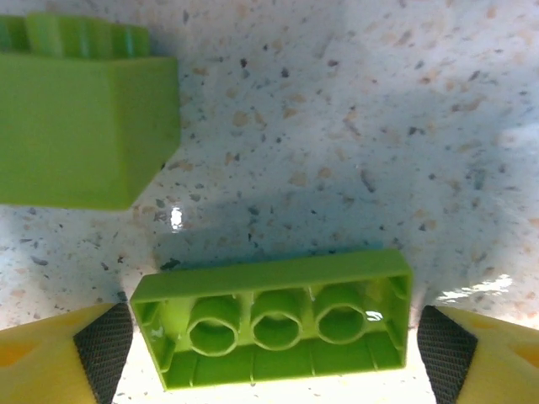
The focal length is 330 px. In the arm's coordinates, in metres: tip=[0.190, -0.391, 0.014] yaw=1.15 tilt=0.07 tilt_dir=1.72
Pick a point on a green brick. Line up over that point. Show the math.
Green brick: pixel (278, 320)
Where the gripper would land: (273, 321)
Gap right in the image ≈ 0.000 m
Gap up in the image ≈ 0.007 m
Image right, in the arm's axes = (cos(yaw), sin(yaw)) = (cos(1.15), sin(1.15)) = (0.408, 0.913)
Image up, in the arm's axes = (-sin(yaw), cos(yaw)) = (-0.913, 0.408)
Move = gap right · image right + gap up · image up = 0.000 · (0.408, 0.913) + 0.007 · (-0.913, 0.408) = (-0.006, 0.003) m
New position = tip + move = (0.190, -0.391) + (-0.006, 0.003) = (0.184, -0.388) m
Distance to move = √((-0.006)² + 0.003²) = 0.007 m
Lined up before moving (within 0.02 m)? 0.007 < 0.02, so yes
